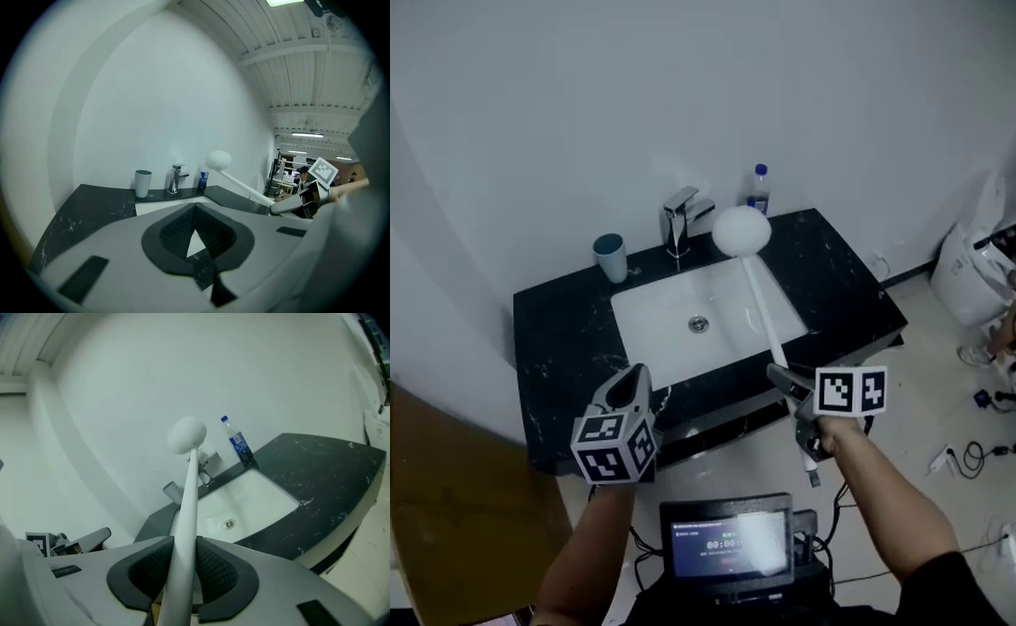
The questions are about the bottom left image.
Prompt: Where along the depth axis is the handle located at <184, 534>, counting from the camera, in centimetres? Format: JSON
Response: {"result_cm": 9.7}

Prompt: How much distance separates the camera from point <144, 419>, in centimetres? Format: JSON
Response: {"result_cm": 59.6}

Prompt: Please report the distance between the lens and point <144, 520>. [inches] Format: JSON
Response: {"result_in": 29.2}

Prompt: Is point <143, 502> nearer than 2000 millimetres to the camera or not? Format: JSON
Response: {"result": true}

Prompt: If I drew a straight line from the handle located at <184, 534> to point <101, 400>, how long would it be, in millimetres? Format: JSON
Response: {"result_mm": 948}

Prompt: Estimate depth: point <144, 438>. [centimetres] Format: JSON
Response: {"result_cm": 62.7}

